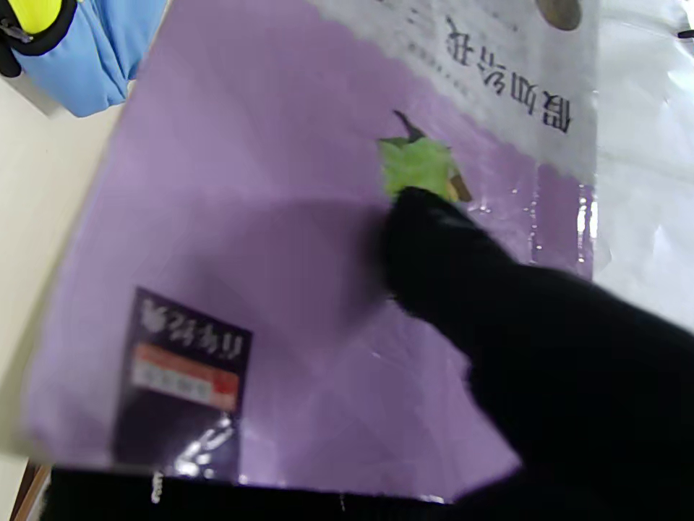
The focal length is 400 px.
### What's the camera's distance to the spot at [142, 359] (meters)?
About 0.073 meters.

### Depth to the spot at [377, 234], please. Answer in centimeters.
About 10.9 centimeters.

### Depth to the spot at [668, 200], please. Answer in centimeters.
About 75.2 centimeters.

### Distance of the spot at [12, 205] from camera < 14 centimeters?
No.

